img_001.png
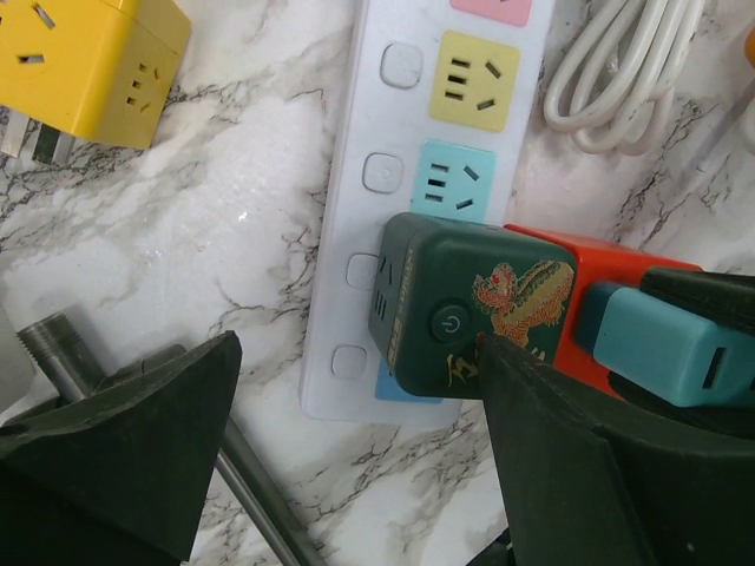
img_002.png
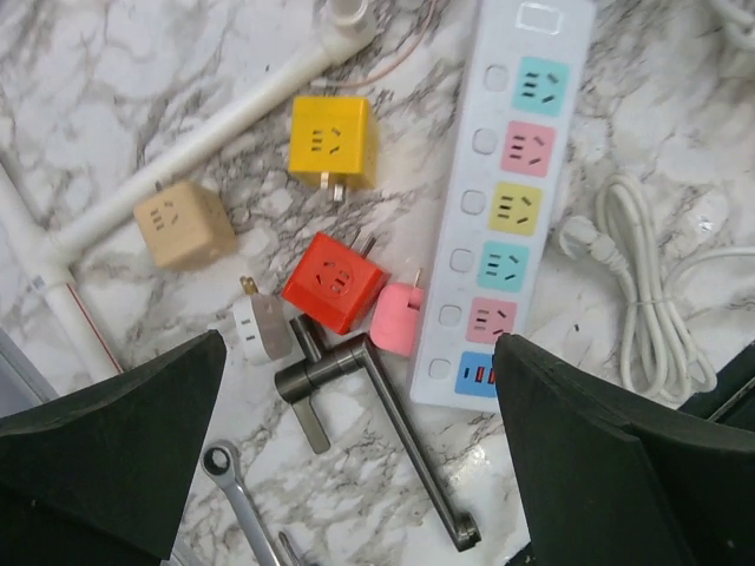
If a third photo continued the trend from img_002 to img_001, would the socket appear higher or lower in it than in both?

higher

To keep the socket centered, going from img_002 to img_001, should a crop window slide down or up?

up

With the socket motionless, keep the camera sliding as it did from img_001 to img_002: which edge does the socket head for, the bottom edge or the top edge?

the bottom edge

